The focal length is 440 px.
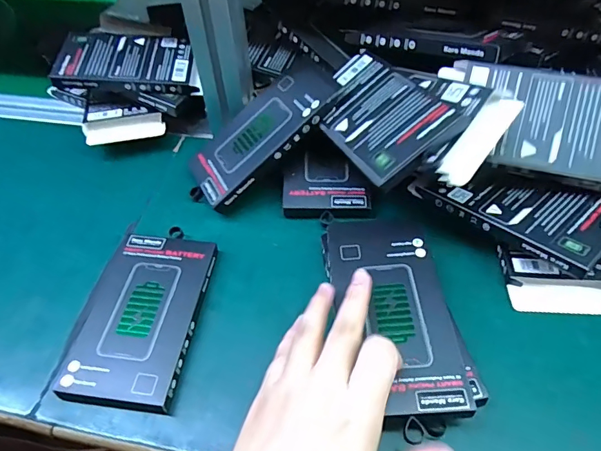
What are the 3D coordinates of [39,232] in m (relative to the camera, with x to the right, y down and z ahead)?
(-0.232, 0.006, 0.394)

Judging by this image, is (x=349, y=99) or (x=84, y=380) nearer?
(x=84, y=380)

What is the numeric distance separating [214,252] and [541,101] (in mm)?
283

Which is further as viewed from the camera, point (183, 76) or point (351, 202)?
point (183, 76)

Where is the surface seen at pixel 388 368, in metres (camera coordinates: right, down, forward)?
(0.048, 0.079, 0.243)

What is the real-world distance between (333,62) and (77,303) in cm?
31.6

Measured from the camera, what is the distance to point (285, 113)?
15.48 inches

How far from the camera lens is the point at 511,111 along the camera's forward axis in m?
0.32

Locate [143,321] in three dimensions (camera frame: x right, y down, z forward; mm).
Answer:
(-115, 70, 323)

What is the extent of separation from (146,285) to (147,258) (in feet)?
0.08

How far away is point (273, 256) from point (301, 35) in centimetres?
22.2

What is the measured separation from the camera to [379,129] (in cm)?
34.3

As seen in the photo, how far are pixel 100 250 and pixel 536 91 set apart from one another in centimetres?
37.8

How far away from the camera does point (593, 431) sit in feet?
0.91

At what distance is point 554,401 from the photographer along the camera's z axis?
28.9 centimetres

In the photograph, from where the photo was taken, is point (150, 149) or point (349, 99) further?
point (150, 149)

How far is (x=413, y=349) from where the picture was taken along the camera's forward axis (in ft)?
0.95

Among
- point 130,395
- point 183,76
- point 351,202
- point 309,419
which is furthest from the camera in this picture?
point 183,76

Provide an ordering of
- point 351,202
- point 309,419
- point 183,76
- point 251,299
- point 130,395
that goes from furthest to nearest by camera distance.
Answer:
point 183,76, point 351,202, point 251,299, point 130,395, point 309,419

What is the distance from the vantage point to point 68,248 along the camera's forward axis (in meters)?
0.38

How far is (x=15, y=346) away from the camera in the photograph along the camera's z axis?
1.083ft

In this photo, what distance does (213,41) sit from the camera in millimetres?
388

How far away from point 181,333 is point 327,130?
7.86 inches
